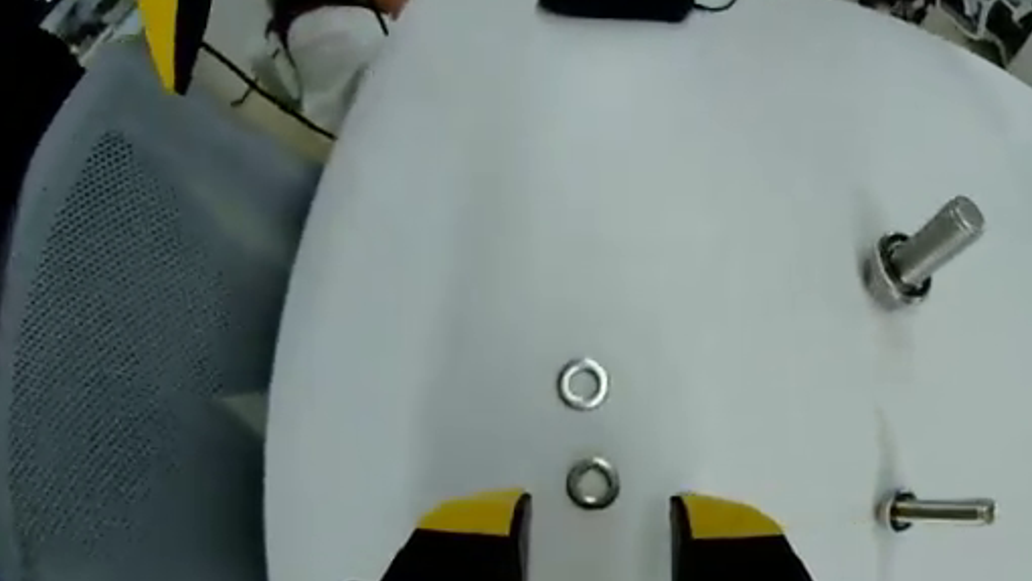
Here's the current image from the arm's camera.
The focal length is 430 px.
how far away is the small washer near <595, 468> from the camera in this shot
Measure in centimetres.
Roughly 14.7 cm.
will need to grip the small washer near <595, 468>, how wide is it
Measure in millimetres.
Maybe 19 mm.
